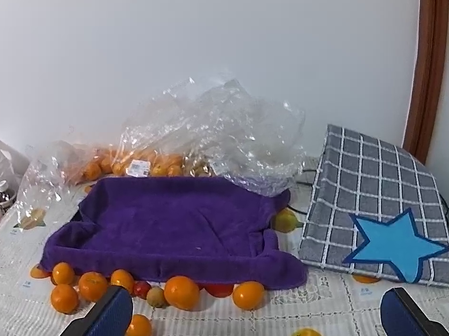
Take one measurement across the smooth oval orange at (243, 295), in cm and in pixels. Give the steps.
Physical span ≈ 3.8 cm
Endpoints: (232, 295), (264, 295)
Span in pixels = 264 - 232 = 32 px
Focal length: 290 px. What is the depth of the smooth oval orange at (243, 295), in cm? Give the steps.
Depth = focal length × physical span / span in pixels = 290 × 3.8 / 32 = 34.4 cm
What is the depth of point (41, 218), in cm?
47.2
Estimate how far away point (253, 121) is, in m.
0.475
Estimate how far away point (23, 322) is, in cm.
28.3
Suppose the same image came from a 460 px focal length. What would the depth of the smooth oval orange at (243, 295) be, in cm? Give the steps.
Depth = focal length × physical span / span in pixels = 460 × 3.8 / 32 = 54.6 cm
